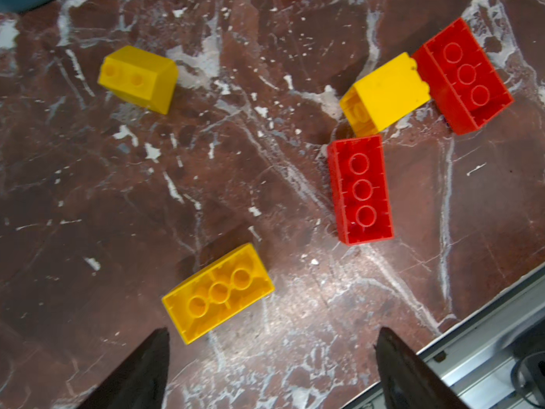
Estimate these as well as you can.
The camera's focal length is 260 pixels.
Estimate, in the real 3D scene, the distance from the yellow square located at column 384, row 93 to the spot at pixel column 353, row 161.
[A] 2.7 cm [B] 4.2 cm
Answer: B
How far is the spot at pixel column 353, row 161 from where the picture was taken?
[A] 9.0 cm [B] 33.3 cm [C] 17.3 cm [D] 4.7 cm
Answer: C
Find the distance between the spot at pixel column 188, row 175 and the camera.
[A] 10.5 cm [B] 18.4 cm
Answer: B
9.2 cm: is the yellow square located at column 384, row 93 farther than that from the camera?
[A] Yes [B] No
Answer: A
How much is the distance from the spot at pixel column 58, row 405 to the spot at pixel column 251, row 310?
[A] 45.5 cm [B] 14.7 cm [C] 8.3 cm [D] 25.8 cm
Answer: B
